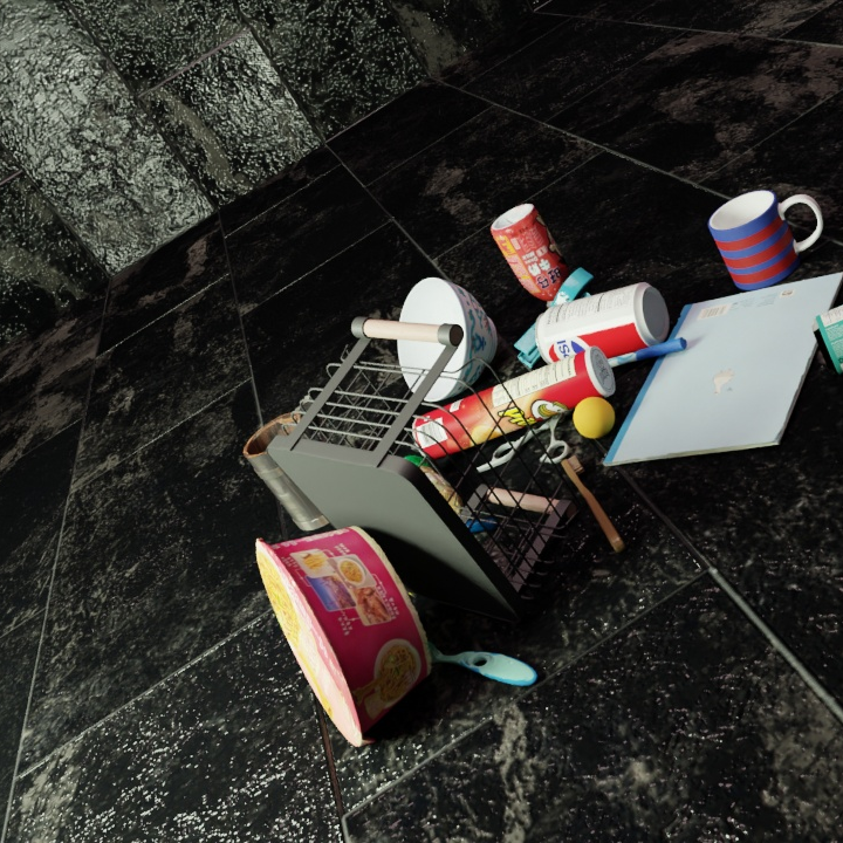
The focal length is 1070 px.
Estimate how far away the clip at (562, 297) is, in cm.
125.3
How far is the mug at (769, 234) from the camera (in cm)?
112.1
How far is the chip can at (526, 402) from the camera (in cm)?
109.9
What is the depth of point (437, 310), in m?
1.24
